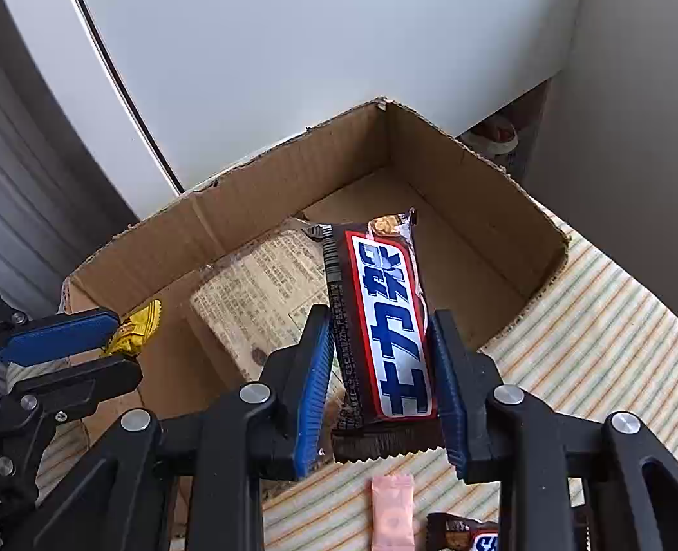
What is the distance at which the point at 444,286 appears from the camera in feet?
0.78

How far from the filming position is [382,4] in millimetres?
273

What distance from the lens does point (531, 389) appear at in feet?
0.65

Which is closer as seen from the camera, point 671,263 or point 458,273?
point 458,273

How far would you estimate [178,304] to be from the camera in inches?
10.03

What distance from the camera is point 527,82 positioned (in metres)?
0.49

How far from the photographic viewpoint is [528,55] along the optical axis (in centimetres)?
44.2

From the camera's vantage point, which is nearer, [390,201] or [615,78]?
[390,201]

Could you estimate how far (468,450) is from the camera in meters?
0.07

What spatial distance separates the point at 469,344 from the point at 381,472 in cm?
8.7

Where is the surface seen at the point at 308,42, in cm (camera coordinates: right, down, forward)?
(-2.7, -17.7, 26.5)

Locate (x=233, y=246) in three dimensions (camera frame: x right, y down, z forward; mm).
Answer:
(-74, -19, 269)

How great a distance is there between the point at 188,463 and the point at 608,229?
2.676 feet

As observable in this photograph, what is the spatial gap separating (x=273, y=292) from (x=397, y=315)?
11.1 centimetres

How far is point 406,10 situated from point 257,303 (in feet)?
0.92

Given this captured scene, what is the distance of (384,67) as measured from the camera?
1.076 ft

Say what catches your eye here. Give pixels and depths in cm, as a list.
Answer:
- dark chocolate bar (384, 326): 10.7 cm
- pink sachet (392, 517): 17.7 cm
- striped tablecloth (631, 326): 20.0 cm
- box (470, 223): 23.9 cm

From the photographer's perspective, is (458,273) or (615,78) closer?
(458,273)
